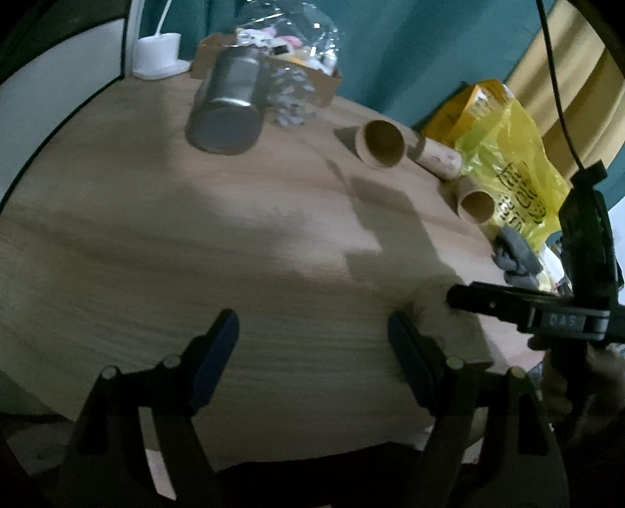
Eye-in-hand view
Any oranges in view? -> no
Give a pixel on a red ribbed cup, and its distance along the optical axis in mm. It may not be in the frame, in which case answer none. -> none
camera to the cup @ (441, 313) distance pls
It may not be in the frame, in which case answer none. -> 160 millimeters
